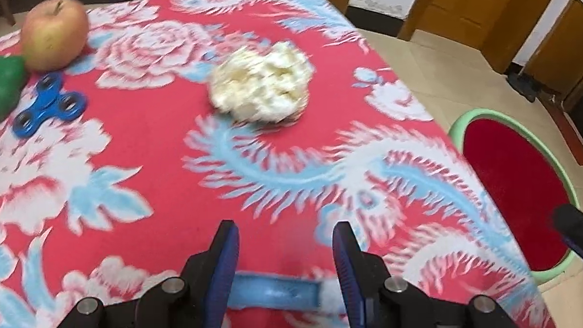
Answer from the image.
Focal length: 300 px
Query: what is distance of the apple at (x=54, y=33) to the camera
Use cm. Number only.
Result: 17.6
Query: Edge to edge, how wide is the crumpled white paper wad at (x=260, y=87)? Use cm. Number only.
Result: 7.1
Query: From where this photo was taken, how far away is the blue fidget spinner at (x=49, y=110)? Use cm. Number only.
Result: 18.0
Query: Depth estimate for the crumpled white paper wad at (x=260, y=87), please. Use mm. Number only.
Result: 192
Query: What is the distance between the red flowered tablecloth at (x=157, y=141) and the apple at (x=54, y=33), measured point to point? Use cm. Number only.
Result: 13.8
